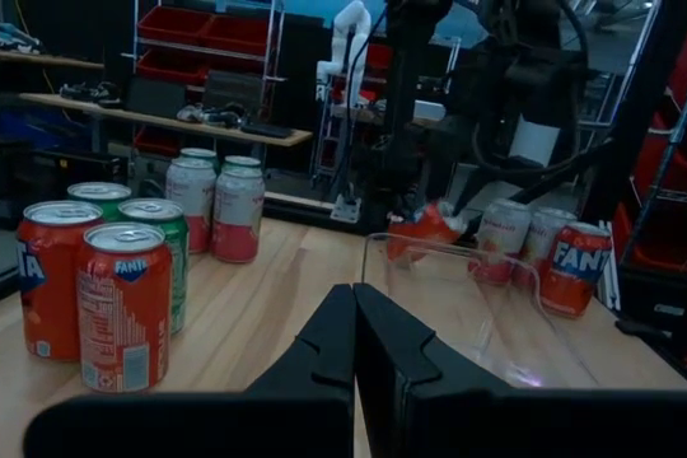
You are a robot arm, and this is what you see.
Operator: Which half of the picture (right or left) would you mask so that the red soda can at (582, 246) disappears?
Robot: Right
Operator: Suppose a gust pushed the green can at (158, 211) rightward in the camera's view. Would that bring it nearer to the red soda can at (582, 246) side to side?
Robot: Yes
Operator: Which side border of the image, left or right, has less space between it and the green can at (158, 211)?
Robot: Left
